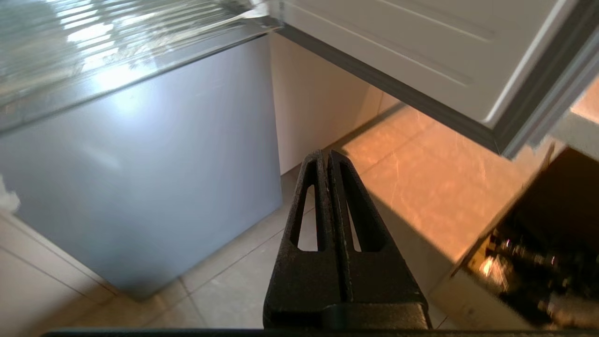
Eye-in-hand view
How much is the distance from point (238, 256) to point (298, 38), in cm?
About 84.3 centimeters apart.
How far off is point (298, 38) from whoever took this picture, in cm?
Approximately 49.9 centimeters.
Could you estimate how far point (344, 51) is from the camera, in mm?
Somewhere near 450 millimeters.
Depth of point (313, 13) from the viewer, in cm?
Maybe 44.6 centimeters.
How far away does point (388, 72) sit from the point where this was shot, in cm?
Roughly 41.8 centimeters.
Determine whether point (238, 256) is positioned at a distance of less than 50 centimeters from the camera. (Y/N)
N.
